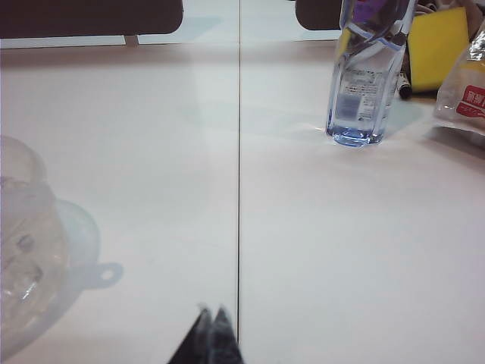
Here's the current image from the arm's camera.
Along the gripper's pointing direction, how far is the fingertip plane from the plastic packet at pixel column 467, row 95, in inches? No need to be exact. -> 11 inches
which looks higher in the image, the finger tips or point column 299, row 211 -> point column 299, row 211
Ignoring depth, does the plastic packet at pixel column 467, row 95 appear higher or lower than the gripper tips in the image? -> higher
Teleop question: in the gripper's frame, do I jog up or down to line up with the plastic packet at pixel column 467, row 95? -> down
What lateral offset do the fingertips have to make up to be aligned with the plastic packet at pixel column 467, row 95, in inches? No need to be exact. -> 9 inches right
